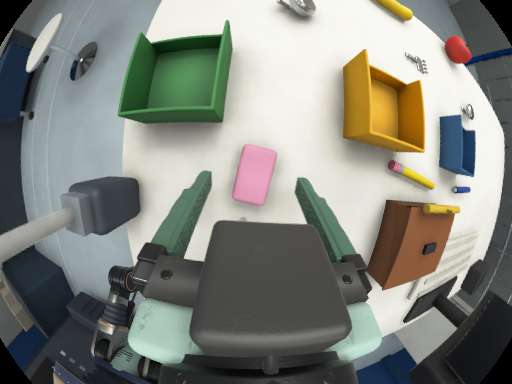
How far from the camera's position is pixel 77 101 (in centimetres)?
75.0

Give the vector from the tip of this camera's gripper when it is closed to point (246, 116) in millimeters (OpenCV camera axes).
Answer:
(-9, -72, 13)

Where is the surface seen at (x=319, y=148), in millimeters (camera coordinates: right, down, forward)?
(73, -50, 191)

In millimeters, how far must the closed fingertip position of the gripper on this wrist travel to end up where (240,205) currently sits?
43

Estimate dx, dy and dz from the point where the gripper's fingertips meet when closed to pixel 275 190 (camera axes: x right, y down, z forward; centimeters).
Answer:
(2.3, 0.8, 3.0)

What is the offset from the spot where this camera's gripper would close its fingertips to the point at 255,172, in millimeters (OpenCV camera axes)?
(1, -10, 7)

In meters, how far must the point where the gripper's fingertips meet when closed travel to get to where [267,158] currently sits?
0.027

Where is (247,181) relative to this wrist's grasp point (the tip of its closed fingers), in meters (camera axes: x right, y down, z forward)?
(-0.007, -0.001, 0.008)

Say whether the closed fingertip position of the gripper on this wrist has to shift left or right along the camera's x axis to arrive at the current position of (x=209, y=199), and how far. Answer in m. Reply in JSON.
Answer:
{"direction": "left", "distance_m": 0.051}

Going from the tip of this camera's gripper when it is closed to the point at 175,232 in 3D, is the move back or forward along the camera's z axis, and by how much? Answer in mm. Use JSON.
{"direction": "back", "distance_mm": 82}

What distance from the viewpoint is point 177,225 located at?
0.298 ft

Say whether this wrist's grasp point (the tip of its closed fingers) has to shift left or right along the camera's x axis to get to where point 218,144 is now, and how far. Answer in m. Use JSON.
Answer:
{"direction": "left", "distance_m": 0.039}

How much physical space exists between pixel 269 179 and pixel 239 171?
31 millimetres

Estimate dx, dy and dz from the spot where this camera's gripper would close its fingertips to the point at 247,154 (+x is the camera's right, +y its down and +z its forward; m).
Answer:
(-0.007, -0.027, 0.003)

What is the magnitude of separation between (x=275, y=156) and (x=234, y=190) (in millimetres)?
54

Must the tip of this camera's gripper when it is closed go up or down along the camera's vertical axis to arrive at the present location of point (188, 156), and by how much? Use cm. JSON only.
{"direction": "up", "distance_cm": 3.0}

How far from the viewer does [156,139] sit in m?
0.180

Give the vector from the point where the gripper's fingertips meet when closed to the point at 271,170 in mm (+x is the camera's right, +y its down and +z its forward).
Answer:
(17, -12, 8)

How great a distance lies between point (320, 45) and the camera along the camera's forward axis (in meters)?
0.165

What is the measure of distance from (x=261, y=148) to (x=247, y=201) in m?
0.055
